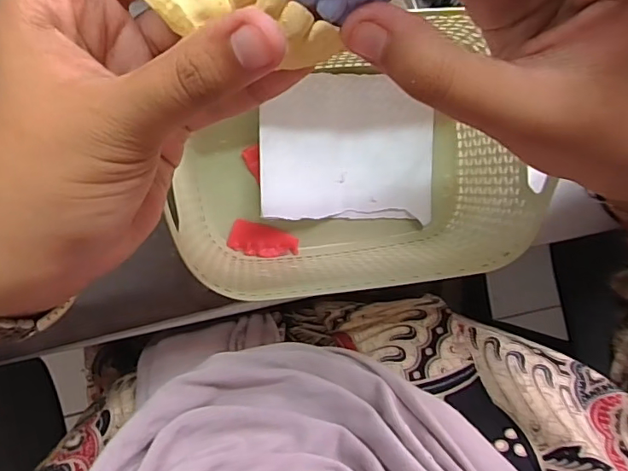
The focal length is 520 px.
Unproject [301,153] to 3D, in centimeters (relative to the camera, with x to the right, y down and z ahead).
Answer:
(-0.7, -4.6, 28.8)

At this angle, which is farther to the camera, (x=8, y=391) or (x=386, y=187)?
(x=8, y=391)

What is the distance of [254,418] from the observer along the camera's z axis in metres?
0.23

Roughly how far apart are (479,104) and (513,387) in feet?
0.49

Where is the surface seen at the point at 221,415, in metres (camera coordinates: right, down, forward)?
(-0.040, 0.077, 0.220)

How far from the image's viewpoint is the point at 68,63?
0.474 feet

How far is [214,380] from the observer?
0.740ft

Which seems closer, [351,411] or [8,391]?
[351,411]

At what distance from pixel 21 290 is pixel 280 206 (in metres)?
0.15

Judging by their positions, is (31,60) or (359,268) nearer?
(31,60)

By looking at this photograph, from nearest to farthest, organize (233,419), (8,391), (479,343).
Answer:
(233,419) < (479,343) < (8,391)

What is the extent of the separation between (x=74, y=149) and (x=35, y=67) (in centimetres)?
2.7

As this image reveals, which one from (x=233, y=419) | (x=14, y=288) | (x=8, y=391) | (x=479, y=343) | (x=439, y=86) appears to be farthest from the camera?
(x=8, y=391)

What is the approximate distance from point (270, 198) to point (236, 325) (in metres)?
0.08

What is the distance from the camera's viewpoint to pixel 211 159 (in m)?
0.29

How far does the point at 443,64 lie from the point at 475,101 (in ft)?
0.04

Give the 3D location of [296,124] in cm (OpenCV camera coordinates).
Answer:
(-1.0, -6.2, 28.7)

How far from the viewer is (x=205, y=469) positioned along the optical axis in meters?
0.20

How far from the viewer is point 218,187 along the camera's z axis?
0.29 m

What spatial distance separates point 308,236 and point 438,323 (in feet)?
0.29

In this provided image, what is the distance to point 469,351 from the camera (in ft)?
0.85

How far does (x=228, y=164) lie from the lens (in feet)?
0.95

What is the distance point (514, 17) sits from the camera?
16.2 cm
